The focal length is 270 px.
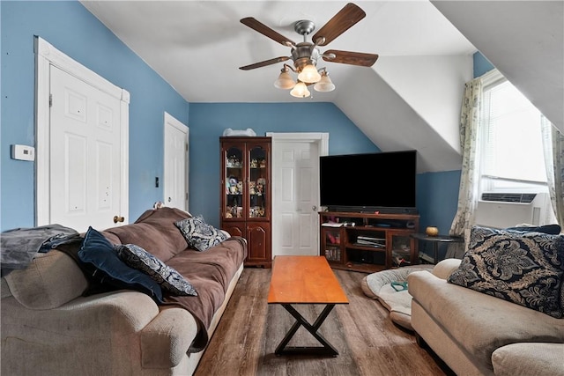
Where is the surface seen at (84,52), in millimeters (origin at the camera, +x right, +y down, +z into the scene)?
(-1493, -1024, 2045)

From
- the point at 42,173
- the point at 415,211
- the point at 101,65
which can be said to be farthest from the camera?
the point at 415,211

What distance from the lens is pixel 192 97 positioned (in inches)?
162

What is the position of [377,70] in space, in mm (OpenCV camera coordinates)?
(1055, -1293, 2988)

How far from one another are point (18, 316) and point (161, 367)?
68cm

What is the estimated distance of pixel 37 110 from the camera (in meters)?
1.66

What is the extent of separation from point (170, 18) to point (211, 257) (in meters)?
2.04

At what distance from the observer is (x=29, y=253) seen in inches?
46.9

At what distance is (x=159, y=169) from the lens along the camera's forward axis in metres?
3.27

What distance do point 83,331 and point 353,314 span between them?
2.04 meters

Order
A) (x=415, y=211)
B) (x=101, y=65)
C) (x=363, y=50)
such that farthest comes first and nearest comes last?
(x=415, y=211) > (x=363, y=50) > (x=101, y=65)

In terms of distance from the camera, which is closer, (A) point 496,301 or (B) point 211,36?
(A) point 496,301

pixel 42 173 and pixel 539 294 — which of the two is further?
pixel 42 173

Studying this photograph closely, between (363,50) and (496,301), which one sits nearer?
(496,301)

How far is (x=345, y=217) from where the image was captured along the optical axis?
3.99 m

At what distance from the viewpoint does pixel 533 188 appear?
7.61 feet

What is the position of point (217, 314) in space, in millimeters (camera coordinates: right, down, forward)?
(-509, 997, 2129)

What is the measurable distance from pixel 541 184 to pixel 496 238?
988 mm

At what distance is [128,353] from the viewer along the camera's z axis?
1192 mm

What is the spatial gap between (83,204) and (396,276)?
10.3 ft

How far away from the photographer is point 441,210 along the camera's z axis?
11.5ft

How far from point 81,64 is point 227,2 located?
1175 mm

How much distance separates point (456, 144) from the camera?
9.98ft
